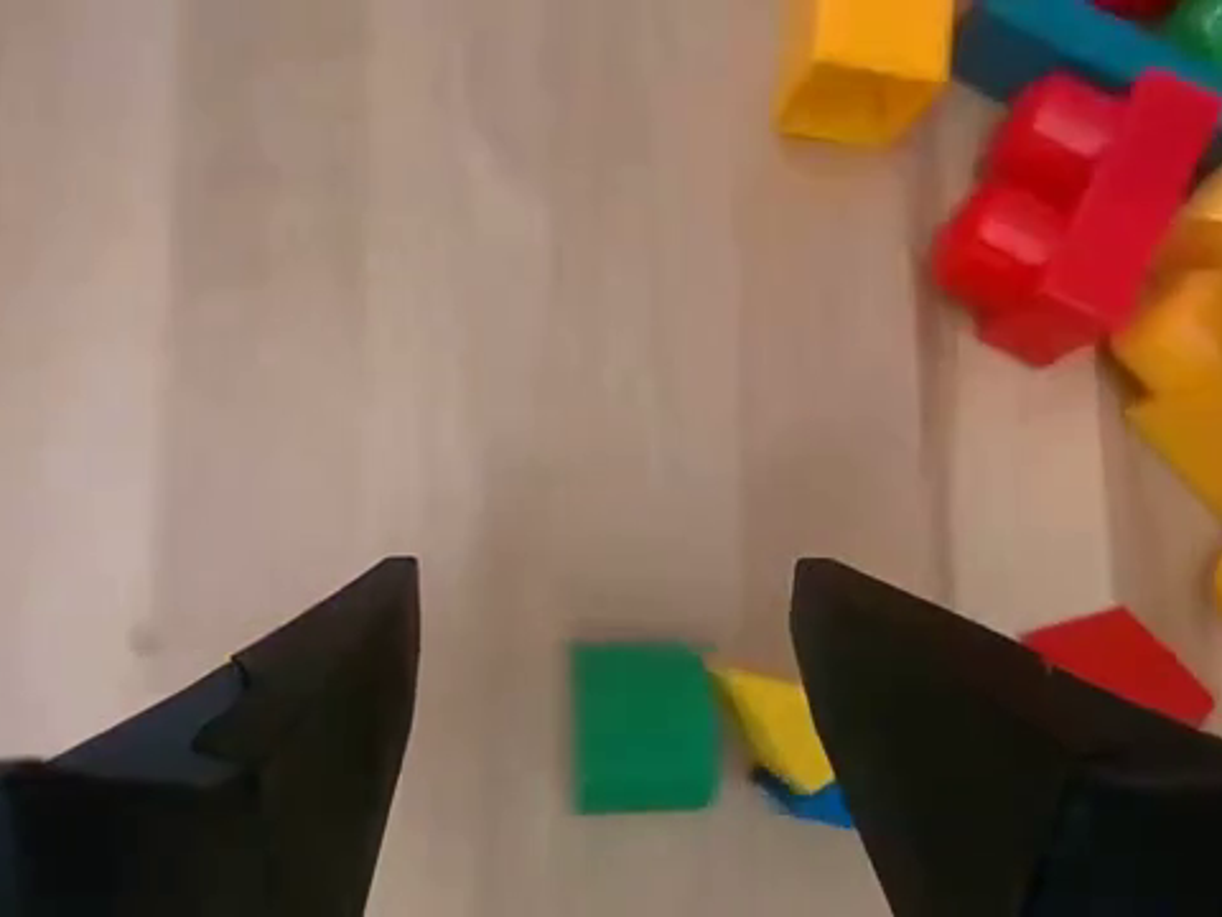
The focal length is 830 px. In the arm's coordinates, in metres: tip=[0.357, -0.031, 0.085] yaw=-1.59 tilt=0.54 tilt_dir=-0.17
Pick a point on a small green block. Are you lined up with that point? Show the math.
Small green block: pixel (640, 683)
Where the gripper would land: (544, 614)
Gap right in the image ≈ 0.020 m
Gap up in the image ≈ -0.016 m
Image right, in the arm's axes = (cos(yaw), sin(yaw)) = (cos(-1.59), sin(-1.59)) = (-0.019, -1.000)
Image up, in the arm's axes = (-sin(yaw), cos(yaw)) = (1.000, -0.019)
Move = gap right * image right + gap up * image up = 0.020 * (-0.019, -1.000) + (-0.016) * (1.000, -0.019) = (-0.016, -0.020) m
New position = tip + move = (0.357, -0.031) + (-0.016, -0.020) = (0.341, -0.051) m
Length of the move = sqrt((-0.016)^2 + (-0.020)^2) = 0.026 m
Lined up (within 0.02 m)? 0.026 >= 0.02, so no
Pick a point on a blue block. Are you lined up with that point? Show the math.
Blue block: pixel (1024, 39)
Where the gripper would land: (544, 614)
Gap right in the image ≈ 0.114 m
Gap up in the image ≈ 0.136 m
Image right, in the arm's axes = (cos(yaw), sin(yaw)) = (cos(-1.59), sin(-1.59)) = (-0.019, -1.000)
Image up, in the arm's axes = (-sin(yaw), cos(yaw)) = (1.000, -0.019)
Move = gap right * image right + gap up * image up = 0.114 * (-0.019, -1.000) + 0.136 * (1.000, -0.019) = (0.134, -0.117) m
New position = tip + move = (0.357, -0.031) + (0.134, -0.117) = (0.491, -0.148) m
Length of the move = sqrt(0.134^2 + (-0.117)^2) = 0.178 m
Lined up (within 0.02 m)? 0.178 >= 0.02, so no
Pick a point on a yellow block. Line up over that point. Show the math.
Yellow block: pixel (770, 701)
Where the gripper would land: (544, 614)
Gap right in the image ≈ 0.047 m
Gap up in the image ≈ -0.019 m
Image right, in the arm's axes = (cos(yaw), sin(yaw)) = (cos(-1.59), sin(-1.59)) = (-0.019, -1.000)
Image up, in the arm's axes = (-sin(yaw), cos(yaw)) = (1.000, -0.019)
Move = gap right * image right + gap up * image up = 0.047 * (-0.019, -1.000) + (-0.019) * (1.000, -0.019) = (-0.020, -0.047) m
New position = tip + move = (0.357, -0.031) + (-0.020, -0.047) = (0.337, -0.078) m
Length of the move = sqrt((-0.020)^2 + (-0.047)^2) = 0.051 m
Lined up already (within 0.02 m)? 0.051 >= 0.02, so no
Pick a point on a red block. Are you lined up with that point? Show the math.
Red block: pixel (1098, 648)
Where the gripper would land: (544, 614)
Gap right in the image ≈ 0.134 m
Gap up in the image ≈ -0.008 m
Image right, in the arm's axes = (cos(yaw), sin(yaw)) = (cos(-1.59), sin(-1.59)) = (-0.019, -1.000)
Image up, in the arm's axes = (-sin(yaw), cos(yaw)) = (1.000, -0.019)
Move = gap right * image right + gap up * image up = 0.134 * (-0.019, -1.000) + (-0.008) * (1.000, -0.019) = (-0.011, -0.134) m
New position = tip + move = (0.357, -0.031) + (-0.011, -0.134) = (0.346, -0.165) m
Length of the move = sqrt((-0.011)^2 + (-0.134)^2) = 0.134 m
Lined up (within 0.02 m)? 0.134 >= 0.02, so no
